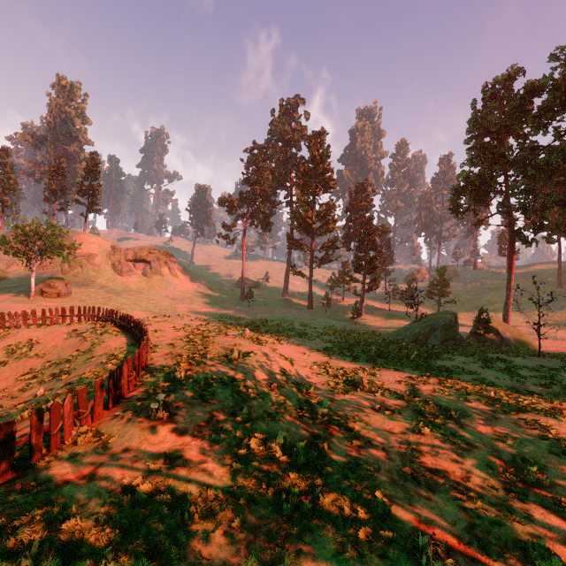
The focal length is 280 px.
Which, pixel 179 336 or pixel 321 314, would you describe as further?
pixel 321 314

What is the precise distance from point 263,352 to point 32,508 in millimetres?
10444

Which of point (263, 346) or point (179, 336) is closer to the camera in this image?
point (263, 346)

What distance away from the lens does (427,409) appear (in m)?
11.0

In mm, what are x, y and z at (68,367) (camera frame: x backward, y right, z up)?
(-14820, -11231, -4423)

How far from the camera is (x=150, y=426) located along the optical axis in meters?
7.95

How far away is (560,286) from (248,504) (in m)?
69.1

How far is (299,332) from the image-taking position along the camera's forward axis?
29.4 metres

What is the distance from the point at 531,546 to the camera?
528 cm

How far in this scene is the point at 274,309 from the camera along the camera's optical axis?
48625mm

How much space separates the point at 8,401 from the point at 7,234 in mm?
53373

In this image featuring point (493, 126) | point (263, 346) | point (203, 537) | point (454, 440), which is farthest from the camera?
point (493, 126)

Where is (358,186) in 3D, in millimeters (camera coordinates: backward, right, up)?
(-54375, 14528, 18606)

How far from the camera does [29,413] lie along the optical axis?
10125 mm

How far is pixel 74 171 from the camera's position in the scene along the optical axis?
75.8m

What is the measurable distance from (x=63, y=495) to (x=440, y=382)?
15691 millimetres

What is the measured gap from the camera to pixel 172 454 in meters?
7.04

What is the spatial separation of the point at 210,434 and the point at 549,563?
7389 millimetres

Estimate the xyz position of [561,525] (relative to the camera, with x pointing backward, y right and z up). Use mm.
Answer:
(-5930, 5828, -5087)

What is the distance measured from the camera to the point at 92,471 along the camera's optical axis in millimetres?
6449

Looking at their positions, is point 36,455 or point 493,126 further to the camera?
point 493,126

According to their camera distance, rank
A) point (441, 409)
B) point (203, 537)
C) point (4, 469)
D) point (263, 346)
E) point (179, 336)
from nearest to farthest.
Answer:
point (203, 537)
point (4, 469)
point (441, 409)
point (263, 346)
point (179, 336)

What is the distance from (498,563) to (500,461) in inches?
151
